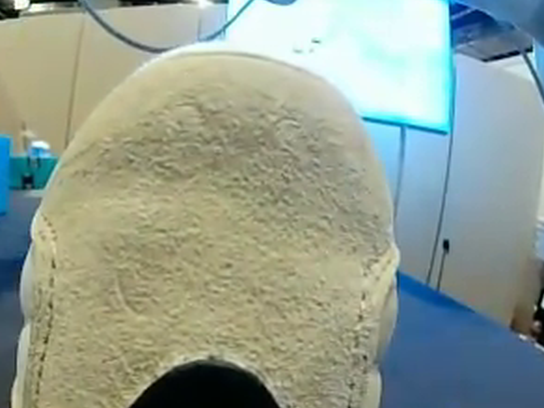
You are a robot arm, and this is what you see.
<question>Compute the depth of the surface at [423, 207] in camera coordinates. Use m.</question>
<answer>Around 2.332 meters.</answer>
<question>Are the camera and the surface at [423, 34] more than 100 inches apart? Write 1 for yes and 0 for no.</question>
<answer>0</answer>
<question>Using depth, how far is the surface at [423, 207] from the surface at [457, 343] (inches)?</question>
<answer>Somewhere around 86.0 inches.</answer>
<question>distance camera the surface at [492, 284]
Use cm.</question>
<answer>Somewhere near 238.9 centimeters.</answer>
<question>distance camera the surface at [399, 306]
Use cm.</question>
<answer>Depth: 38.1 centimeters.</answer>
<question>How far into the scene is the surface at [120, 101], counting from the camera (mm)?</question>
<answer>52 millimeters, roughly.</answer>
